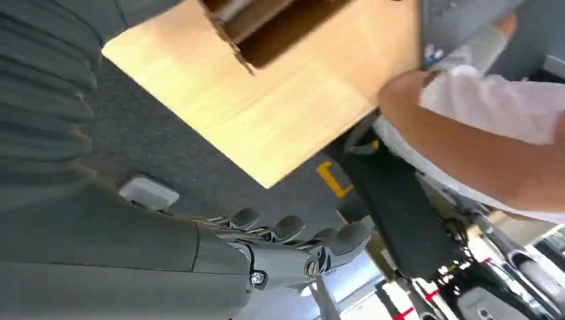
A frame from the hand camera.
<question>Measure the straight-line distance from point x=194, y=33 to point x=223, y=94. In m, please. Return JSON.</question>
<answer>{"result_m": 0.099}</answer>
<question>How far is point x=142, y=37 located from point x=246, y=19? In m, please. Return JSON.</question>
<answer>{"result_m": 0.147}</answer>
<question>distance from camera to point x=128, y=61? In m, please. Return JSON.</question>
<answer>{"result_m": 0.344}</answer>
